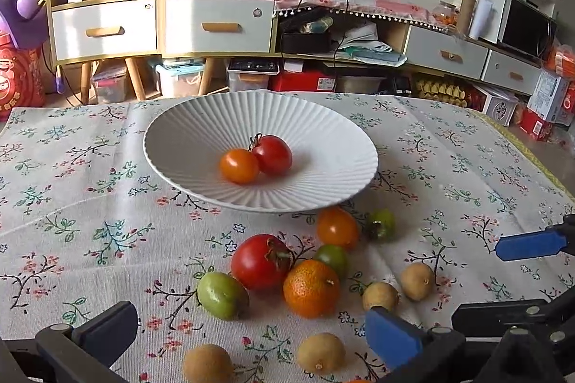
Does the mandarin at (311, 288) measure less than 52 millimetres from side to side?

Yes

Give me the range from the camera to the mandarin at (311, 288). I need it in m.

0.176 metres

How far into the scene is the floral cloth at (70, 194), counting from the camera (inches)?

9.8 inches

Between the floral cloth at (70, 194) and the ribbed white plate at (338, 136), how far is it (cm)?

22.5 centimetres

